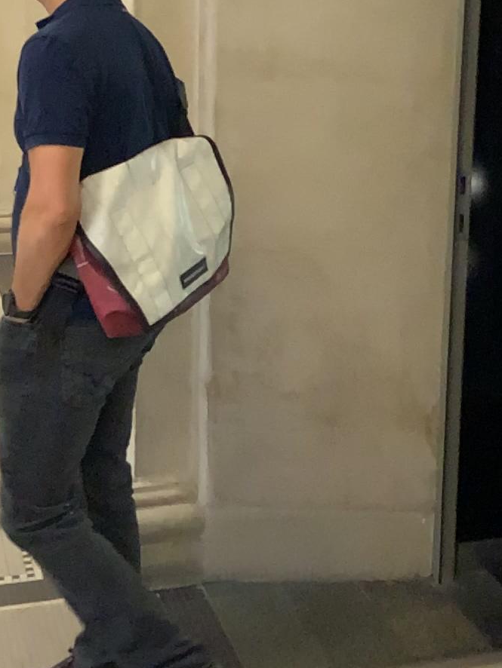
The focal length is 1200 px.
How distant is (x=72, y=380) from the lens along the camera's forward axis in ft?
7.74

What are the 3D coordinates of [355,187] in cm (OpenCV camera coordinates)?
(27, -37, 304)

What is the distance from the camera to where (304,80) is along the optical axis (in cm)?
297

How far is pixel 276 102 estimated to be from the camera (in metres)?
2.99

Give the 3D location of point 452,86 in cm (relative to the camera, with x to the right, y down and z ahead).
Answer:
(51, -62, 297)

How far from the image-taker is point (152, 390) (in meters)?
3.20

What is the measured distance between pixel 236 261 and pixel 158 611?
97 centimetres

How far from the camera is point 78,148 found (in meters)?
2.19

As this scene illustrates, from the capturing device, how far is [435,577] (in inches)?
132

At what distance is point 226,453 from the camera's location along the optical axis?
3264 mm

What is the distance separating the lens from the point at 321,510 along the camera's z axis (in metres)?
3.30

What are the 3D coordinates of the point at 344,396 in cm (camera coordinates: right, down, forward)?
(25, 16, 321)

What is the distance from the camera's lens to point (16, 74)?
225 centimetres
